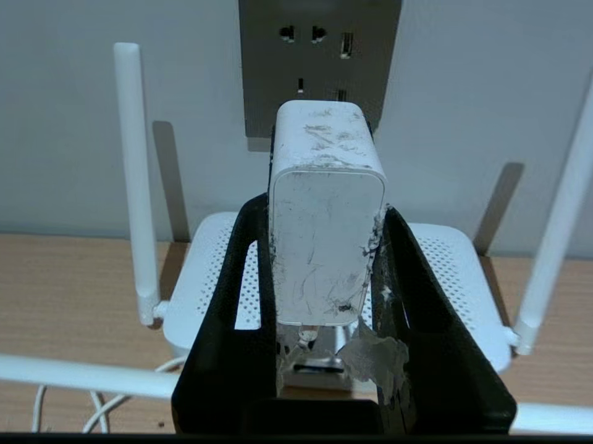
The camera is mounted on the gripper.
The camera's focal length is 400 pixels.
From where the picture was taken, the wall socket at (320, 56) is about 0.238 m away.
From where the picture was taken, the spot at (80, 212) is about 0.335 m away.
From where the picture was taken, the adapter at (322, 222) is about 0.105 m away.
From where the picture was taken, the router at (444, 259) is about 0.288 m away.
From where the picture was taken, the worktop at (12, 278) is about 0.314 m away.
